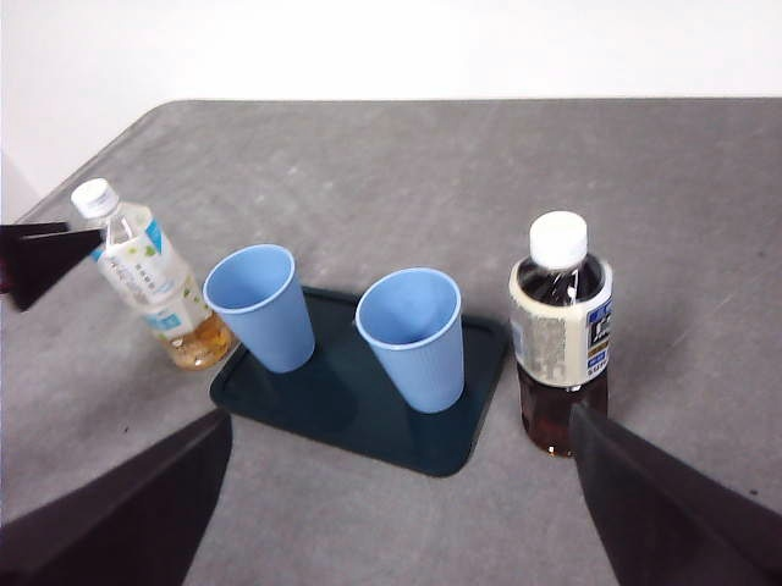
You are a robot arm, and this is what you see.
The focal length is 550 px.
Question: What's the distance from the claw tips to the bottle located at (560, 286)?
Answer: 0.213 metres

Question: Tell me if the tray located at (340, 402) is further right than the fingers.
Answer: no

Question: would 0.5 metres of forward travel leave the gripper short of the tray
Answer: no

